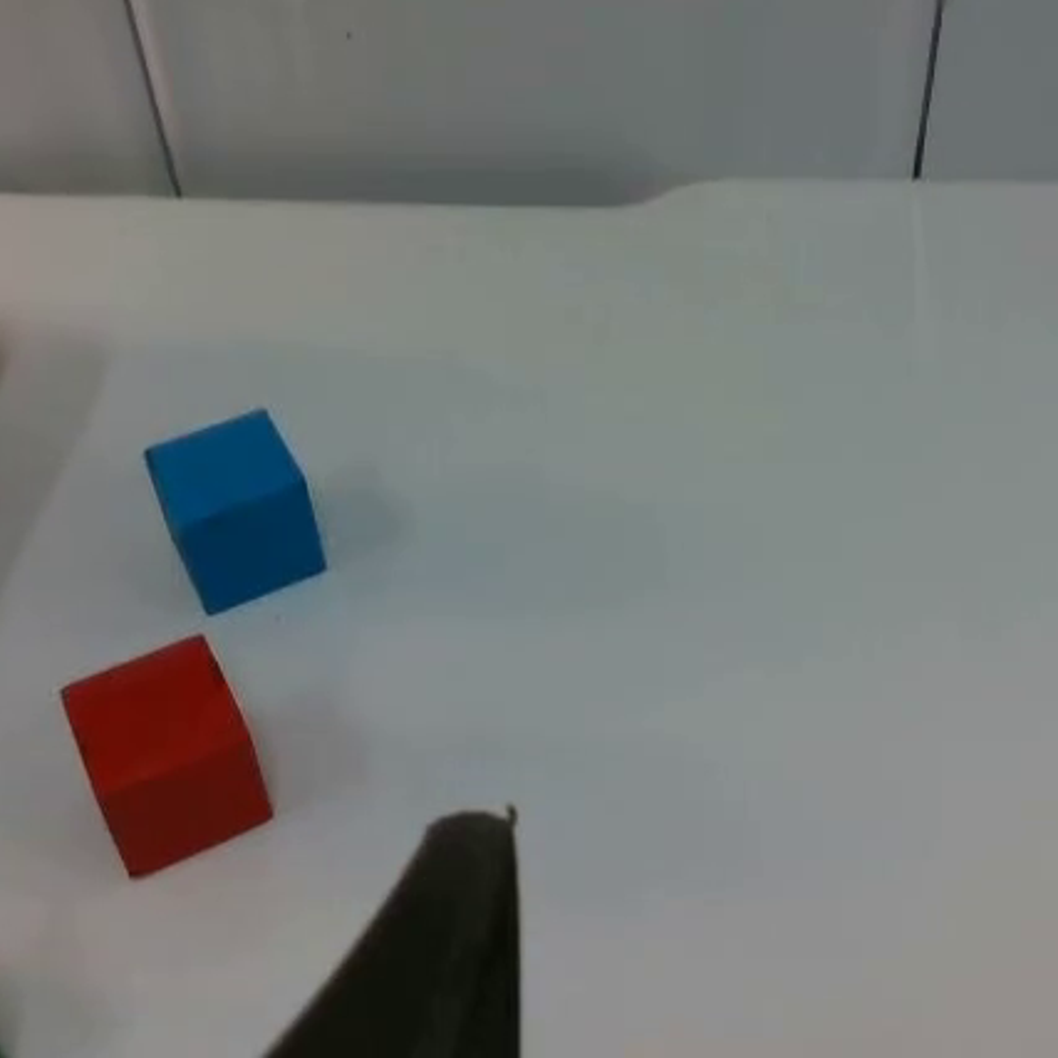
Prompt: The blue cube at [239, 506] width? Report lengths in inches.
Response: approx. 2.0 inches

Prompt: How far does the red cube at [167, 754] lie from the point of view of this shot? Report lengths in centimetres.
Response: approx. 47.9 centimetres

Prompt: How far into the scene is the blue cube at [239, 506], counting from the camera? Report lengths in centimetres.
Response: approx. 55.8 centimetres

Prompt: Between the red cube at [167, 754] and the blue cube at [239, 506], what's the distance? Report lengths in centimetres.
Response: approx. 11.2 centimetres

